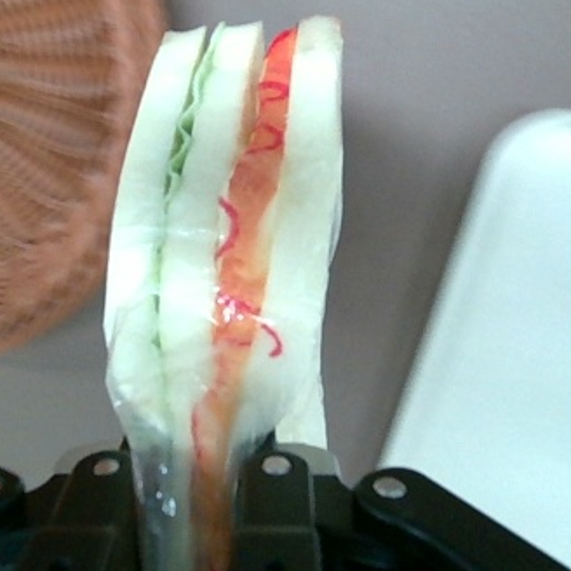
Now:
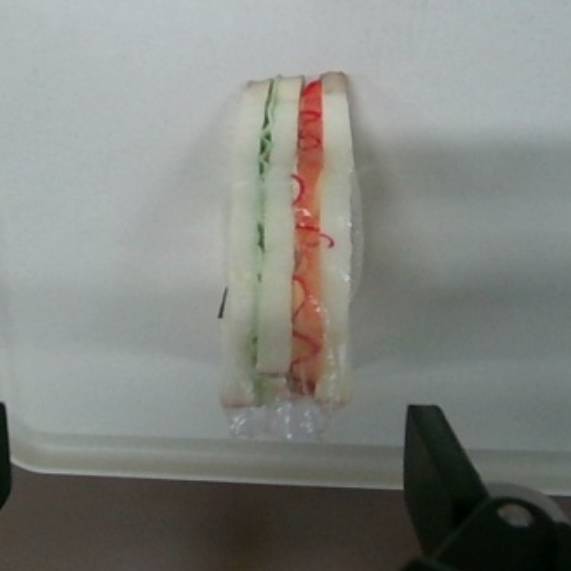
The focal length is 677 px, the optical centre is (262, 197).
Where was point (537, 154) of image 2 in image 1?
out of view
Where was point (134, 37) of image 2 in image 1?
out of view
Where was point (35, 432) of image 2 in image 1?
hidden
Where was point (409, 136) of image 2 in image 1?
out of view
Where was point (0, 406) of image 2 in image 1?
on the gripper
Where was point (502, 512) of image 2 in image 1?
on the gripper
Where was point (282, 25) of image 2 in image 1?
out of view
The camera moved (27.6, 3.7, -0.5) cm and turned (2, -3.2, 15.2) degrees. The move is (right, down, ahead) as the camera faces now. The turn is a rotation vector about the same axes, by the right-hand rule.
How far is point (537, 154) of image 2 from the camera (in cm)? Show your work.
In image 1: out of view, so can't triangulate
Depth by eye ≈ 31.0 cm
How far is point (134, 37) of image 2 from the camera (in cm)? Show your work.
In image 1: out of view, so can't triangulate
Depth by eye ≈ 31.7 cm
